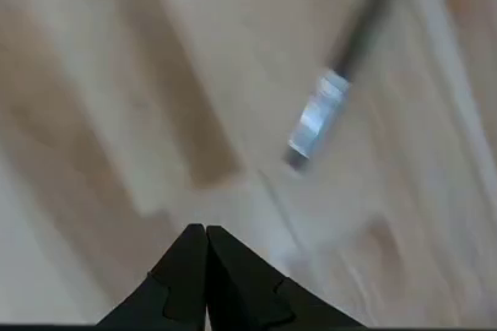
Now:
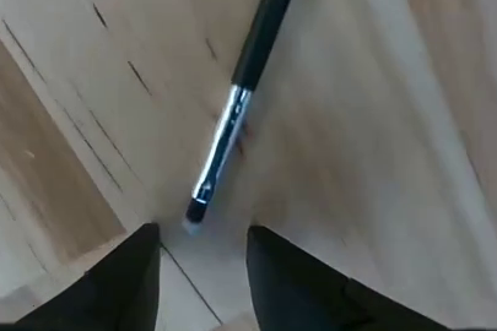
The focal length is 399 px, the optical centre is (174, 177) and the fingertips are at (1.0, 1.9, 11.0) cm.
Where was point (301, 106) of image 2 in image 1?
[375, 93]
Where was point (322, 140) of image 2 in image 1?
[388, 116]
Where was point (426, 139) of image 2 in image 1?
[458, 121]
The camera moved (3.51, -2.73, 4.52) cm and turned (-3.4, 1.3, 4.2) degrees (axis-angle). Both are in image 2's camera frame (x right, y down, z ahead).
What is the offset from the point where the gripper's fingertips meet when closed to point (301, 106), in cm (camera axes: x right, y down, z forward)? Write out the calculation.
In image 1: (375, 93)
Lens distortion: small
Without the rotation = (375, 93) rotated by (3.4, -1.3, -4.2) degrees = (359, 55)
Disparity in x = 359 - 301 = 58 px
Pixels from centre = 359 - 174 = 185 px
Depth = (focal length * move right - pixels from centre * move ahead) / disparity = (399 * 3.51 - 185 * 4.52) / 58 = (1400.49 - 836.2) / 58 = 564.29 / 58 = 9.7 cm
Right of the camera = (x - centre x) * depth / focal length = (301 - 174) * 9.7 / 399 = 3.1 cm
Down from the camera = (y - centre y) * depth / focal length = (106 - 177) * 9.7 / 399 = -1.7 cm
From the fingertips = (right, down, depth) - fingertips = (3.1, -1.7, 9.7) - (1.0, 1.9, 11.0) = (2.1, -3.6, -1.3) cm
Would closing now pinch that exact spot? no
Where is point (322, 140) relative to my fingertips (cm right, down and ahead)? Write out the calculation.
In image 1: (388, 116)
Lens distortion: small
Without the rotation = (388, 116) rotated by (3.4, -1.3, -4.2) degrees = (373, 77)
Disparity in y = 77 - 140 = -63 px
Pixels from centre = 77 - 177 = -100 px
Depth = (focal length * move down - pixels from centre * move ahead) / disparity = (399 * (-2.73) - (-100) * 4.52) / (-63) = (-1089.27 - (-452)) / (-63) = -637.27 / (-63) = 10.1 cm
Right of the camera = (x - centre x) * depth / focal length = (322 - 174) * 10.1 / 399 = 3.7 cm
Down from the camera = (y - centre y) * depth / focal length = (140 - 177) * 10.1 / 399 = -0.9 cm
From the fingertips = (right, down, depth) - fingertips = (3.7, -0.9, 10.1) - (1.0, 1.9, 11.0) = (2.7, -2.8, -0.9) cm
Would closing now pinch that exact spot? no
